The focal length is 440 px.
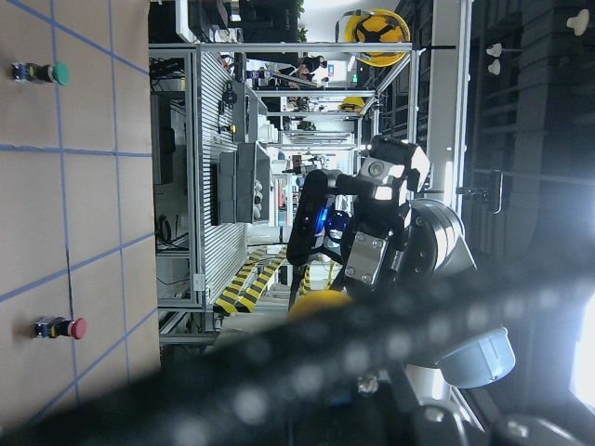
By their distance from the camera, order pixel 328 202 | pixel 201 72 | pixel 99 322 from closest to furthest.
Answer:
pixel 328 202
pixel 99 322
pixel 201 72

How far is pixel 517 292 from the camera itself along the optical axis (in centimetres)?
12.1

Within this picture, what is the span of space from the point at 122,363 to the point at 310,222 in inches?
36.59

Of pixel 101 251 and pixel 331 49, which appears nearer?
pixel 101 251

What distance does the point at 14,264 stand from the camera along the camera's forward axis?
2.320ft

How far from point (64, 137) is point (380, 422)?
3.002 feet

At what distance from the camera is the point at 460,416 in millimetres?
103

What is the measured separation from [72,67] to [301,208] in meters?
0.765

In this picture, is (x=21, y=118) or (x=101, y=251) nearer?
(x=21, y=118)

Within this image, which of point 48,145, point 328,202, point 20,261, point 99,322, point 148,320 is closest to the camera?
point 328,202

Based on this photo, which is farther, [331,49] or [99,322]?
[331,49]

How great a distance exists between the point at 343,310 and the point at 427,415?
0.100 feet

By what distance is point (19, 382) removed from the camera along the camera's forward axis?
717 millimetres

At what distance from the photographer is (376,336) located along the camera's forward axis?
10.6cm

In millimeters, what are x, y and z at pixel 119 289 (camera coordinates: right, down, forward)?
(-453, 165, 1062)

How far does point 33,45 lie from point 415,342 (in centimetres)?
87.2

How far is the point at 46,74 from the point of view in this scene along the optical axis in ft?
2.403

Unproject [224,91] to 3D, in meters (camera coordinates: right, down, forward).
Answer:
(-0.393, -0.636, 2.122)

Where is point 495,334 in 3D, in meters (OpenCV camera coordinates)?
(0.134, 0.079, 0.304)

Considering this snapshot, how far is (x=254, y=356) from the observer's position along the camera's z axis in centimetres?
9.3

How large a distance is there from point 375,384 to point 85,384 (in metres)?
0.993

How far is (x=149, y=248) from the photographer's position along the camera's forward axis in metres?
1.226

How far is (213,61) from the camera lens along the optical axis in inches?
76.20
